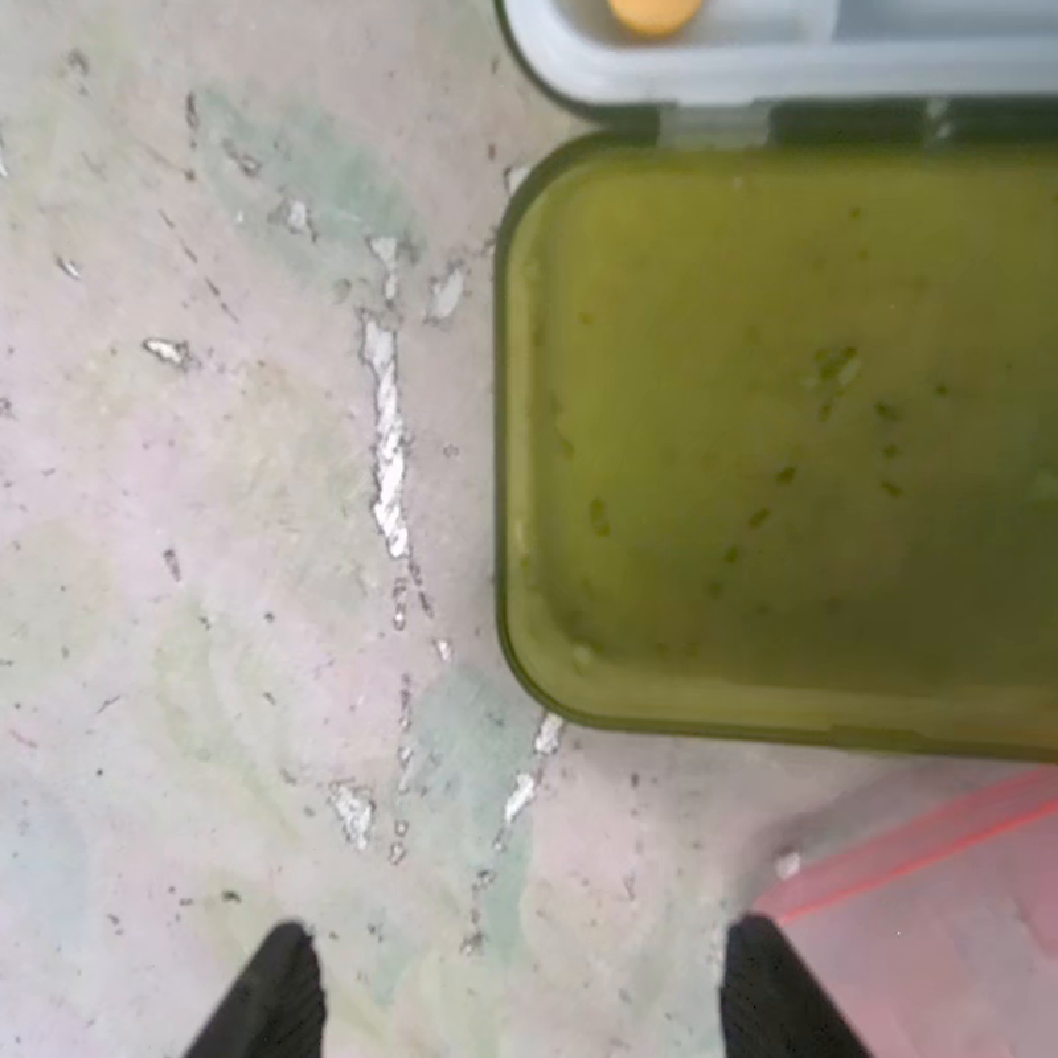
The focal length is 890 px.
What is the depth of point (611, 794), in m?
0.135
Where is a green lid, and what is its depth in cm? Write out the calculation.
Pixel: (942, 429)
Opposite edges: (954, 151), (954, 753)
Size in the image = 753 - 151 = 602 px
True size ~ 7.5 cm
Depth = focal length * true size / size in the image = 890 * 7.5 / 602 = 11.1 cm
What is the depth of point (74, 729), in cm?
14.6
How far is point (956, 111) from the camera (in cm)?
10.4
